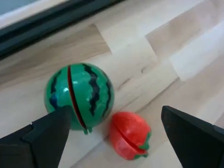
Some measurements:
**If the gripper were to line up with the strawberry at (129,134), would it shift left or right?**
right

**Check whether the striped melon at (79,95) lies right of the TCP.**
no

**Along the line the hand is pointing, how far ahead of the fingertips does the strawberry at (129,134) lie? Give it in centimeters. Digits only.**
2.5

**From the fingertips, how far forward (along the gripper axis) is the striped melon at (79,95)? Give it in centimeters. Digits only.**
0.8

